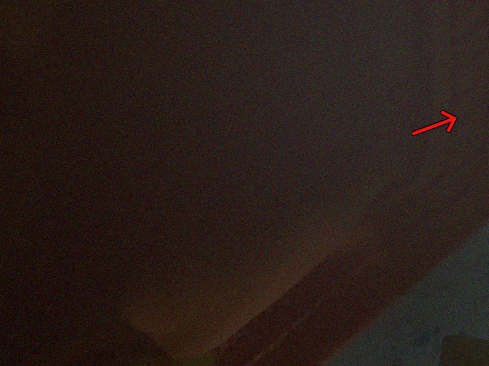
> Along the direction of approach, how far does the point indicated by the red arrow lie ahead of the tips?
0.9 centimetres
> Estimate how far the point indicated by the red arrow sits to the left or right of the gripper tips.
1.9 centimetres right
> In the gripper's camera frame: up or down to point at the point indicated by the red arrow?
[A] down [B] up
B
